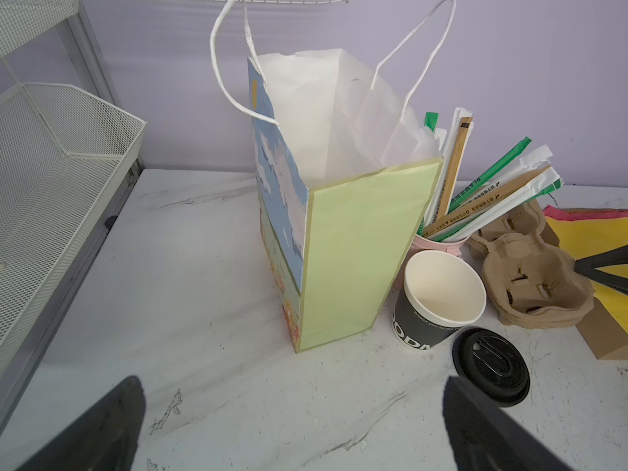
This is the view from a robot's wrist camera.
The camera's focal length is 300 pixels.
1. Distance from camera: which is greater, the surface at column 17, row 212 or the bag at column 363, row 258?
the surface at column 17, row 212
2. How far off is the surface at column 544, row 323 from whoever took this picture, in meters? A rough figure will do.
roughly 0.40 m
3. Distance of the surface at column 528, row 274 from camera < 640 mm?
yep
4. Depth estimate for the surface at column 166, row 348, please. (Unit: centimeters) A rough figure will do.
roughly 39 cm
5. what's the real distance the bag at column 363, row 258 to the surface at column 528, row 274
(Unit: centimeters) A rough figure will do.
roughly 33 cm
